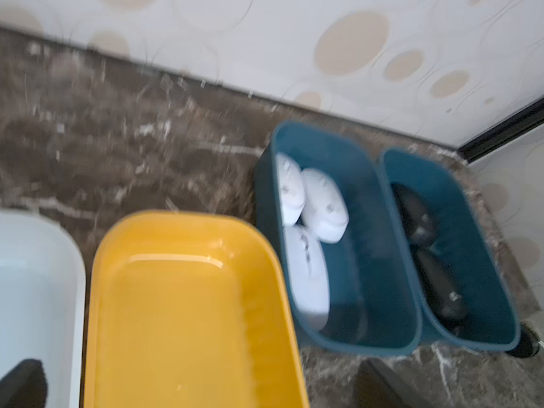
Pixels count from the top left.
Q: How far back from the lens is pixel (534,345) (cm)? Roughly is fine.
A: 51 centimetres.
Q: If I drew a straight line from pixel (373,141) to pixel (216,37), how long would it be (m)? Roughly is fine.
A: Best guess: 0.34 metres.
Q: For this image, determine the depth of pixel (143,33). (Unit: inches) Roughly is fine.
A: 16 inches.
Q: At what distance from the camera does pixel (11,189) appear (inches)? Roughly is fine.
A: Roughly 10 inches from the viewpoint.
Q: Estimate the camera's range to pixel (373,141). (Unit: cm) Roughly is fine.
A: I'd say 63 centimetres.
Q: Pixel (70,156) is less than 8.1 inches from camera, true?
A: no
